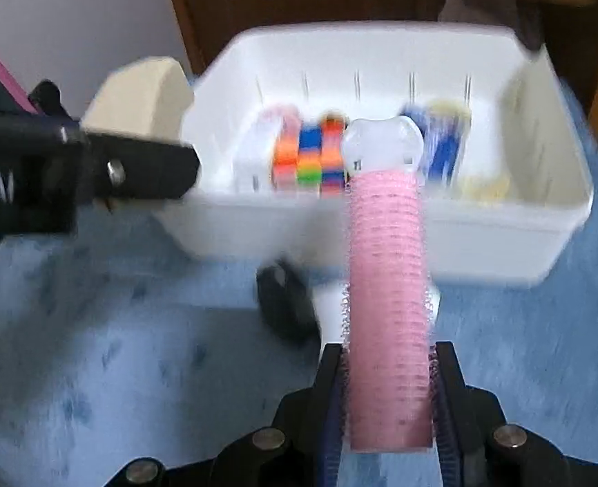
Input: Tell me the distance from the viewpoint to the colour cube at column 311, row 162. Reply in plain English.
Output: It's roughly 30.8 cm from the lens.
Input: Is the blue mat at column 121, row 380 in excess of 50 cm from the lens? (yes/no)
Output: no
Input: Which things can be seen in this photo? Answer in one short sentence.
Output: There is a pink bristly roller, a white bin with a multicoloured cube and other items in it, a dark object and a white object on a blue cloth, and black gripper parts.
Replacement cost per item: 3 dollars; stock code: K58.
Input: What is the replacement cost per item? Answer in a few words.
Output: 3 dollars
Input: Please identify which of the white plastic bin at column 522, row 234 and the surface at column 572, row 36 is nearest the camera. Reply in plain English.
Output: the white plastic bin at column 522, row 234
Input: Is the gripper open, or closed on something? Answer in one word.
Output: Closed
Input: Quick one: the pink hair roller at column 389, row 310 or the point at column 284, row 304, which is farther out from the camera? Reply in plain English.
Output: The point at column 284, row 304, it's more distant.
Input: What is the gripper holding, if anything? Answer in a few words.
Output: A pink bristly roller
